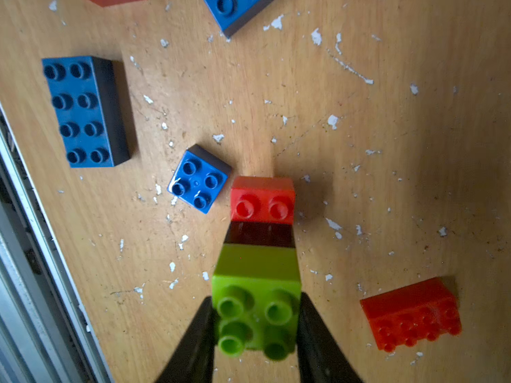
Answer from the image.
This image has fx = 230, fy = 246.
### Please estimate the real-world length of the red oblong brick located at (410, 314), taking its longest visible dimension. Answer in a sentence.
Measured along its longest side, the red oblong brick located at (410, 314) is about 6.4 centimeters.

### Which lies at the greater depth: the lime green brick located at (256, 268) or the red oblong brick located at (410, 314)? Answer in a sentence.
Of the lime green brick located at (256, 268) and the red oblong brick located at (410, 314), the one with the larger depth is the red oblong brick.

